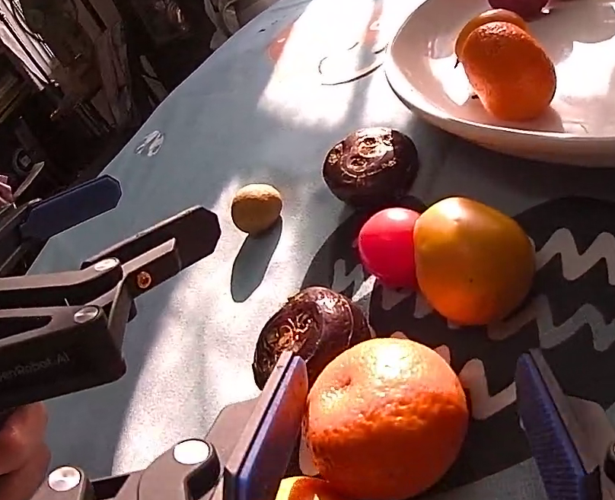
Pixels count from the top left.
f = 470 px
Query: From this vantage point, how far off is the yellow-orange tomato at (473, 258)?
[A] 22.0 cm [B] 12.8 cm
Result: B
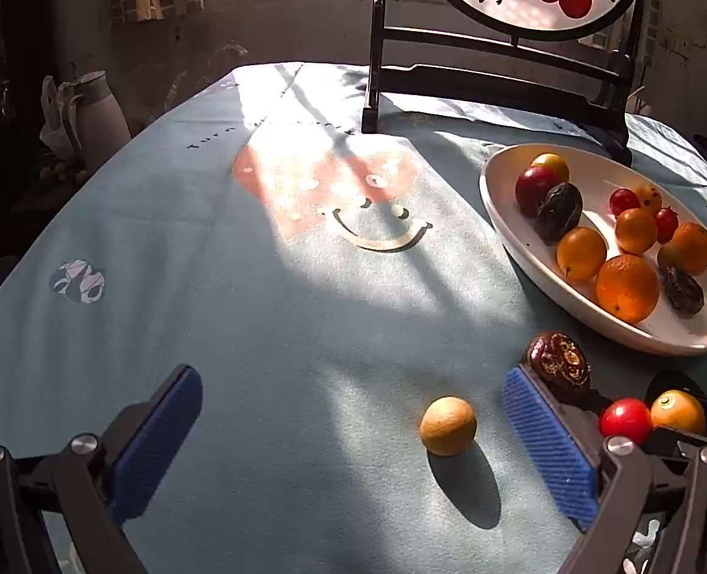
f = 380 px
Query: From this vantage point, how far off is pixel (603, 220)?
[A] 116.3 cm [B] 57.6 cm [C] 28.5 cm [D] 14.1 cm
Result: C
